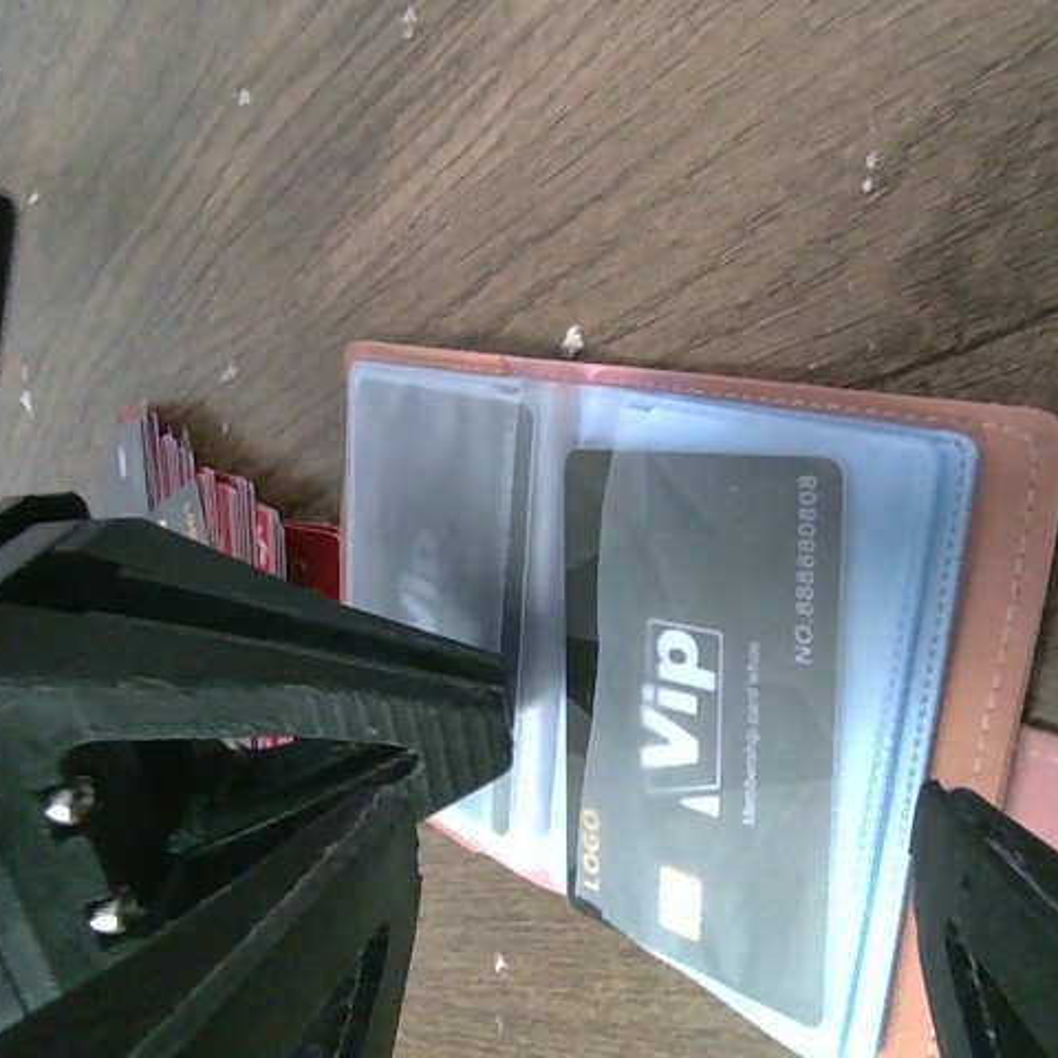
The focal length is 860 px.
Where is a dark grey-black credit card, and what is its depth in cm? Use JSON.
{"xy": [702, 556], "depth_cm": 13.3}
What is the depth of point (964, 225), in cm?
11.4
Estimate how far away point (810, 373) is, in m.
0.130
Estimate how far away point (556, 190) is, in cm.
16.1
